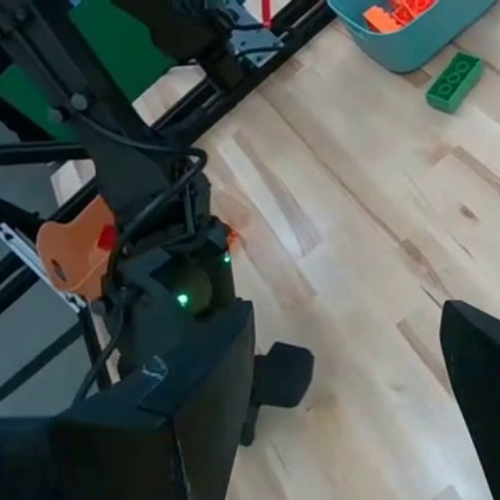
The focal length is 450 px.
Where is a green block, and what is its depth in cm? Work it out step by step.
Position in the image: (459, 78)
Edge pixels: (435, 107), (475, 57)
Size in the image = √((475 − 435)² + (107 − 57)²) = 64 px
True size ≈ 7.3 cm
Depth = focal length × true size / size in the image = 450 × 7.3 / 64 = 51.3 cm
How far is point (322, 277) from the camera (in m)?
0.493
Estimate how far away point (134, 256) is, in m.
0.343
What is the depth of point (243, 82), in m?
0.657
